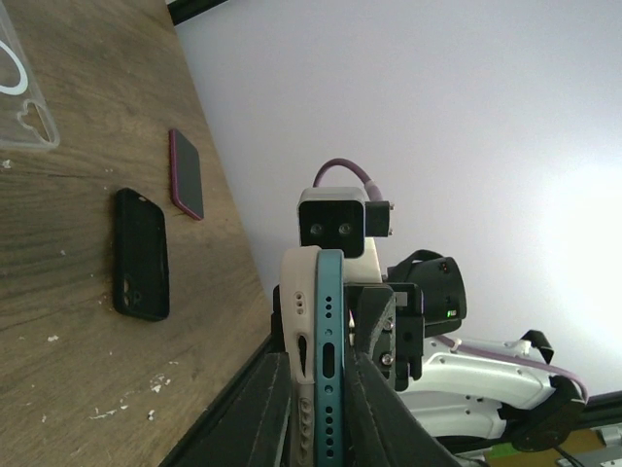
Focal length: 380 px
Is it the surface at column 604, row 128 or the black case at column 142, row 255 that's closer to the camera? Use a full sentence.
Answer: Comparing how far the surface at column 604, row 128 and the black case at column 142, row 255 are from the camera, the nearer is the black case at column 142, row 255.
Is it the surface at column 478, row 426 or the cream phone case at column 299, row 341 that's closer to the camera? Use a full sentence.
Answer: Comparing how far the surface at column 478, row 426 and the cream phone case at column 299, row 341 are from the camera, the nearer is the cream phone case at column 299, row 341.
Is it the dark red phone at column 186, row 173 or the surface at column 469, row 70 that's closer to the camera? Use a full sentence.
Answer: Comparing how far the dark red phone at column 186, row 173 and the surface at column 469, row 70 are from the camera, the nearer is the dark red phone at column 186, row 173.
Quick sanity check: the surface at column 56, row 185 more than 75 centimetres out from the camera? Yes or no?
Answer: No.
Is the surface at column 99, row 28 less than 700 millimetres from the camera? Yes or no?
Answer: Yes.
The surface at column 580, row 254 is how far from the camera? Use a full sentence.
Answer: Relative to the camera, the surface at column 580, row 254 sits at a depth of 27.9 inches.
